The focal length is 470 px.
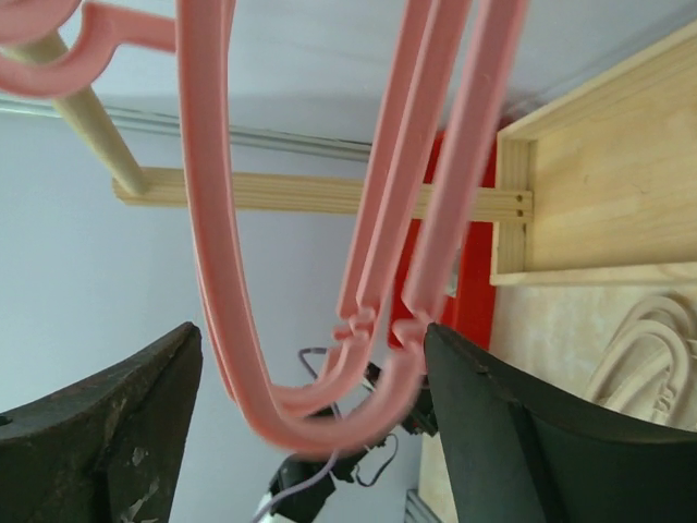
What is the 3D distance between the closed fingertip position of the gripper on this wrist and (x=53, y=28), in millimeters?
175

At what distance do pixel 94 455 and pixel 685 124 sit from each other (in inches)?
23.04

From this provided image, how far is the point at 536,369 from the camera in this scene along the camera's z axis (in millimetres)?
678

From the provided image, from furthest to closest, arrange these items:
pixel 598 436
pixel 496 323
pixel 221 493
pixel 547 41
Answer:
pixel 221 493, pixel 496 323, pixel 547 41, pixel 598 436

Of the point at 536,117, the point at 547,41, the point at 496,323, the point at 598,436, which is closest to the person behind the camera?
the point at 598,436

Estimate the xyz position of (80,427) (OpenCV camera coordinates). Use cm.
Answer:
(-4.2, 2.6, 7.1)

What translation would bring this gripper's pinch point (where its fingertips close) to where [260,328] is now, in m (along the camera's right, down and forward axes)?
(-0.173, 0.117, 0.822)

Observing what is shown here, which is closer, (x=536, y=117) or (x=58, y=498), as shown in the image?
(x=58, y=498)

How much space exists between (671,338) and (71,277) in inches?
36.98

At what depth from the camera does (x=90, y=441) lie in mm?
74

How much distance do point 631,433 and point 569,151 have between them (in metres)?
0.654

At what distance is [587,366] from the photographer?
58.5cm

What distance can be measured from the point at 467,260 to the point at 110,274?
0.666 m

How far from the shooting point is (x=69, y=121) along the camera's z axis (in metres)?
0.328

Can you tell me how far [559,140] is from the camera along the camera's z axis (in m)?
0.665

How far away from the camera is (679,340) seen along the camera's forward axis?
1.478 ft

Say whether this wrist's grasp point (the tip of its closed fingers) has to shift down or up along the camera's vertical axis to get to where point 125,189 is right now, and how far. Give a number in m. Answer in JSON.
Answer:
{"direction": "up", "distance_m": 0.105}

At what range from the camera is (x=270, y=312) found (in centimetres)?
97.7

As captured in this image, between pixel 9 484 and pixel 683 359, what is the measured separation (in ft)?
1.728

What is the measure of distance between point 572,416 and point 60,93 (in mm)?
269

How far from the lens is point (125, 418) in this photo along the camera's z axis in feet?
0.285

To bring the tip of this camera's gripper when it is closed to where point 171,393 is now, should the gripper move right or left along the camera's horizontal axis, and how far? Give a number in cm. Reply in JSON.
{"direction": "left", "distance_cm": 3.4}

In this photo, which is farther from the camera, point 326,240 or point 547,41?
point 326,240

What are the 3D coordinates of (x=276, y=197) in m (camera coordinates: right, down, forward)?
(-0.094, -0.082, 0.604)

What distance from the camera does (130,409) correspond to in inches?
3.51

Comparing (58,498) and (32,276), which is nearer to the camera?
(58,498)

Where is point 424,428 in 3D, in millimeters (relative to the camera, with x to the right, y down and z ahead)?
(99, 220, 621)
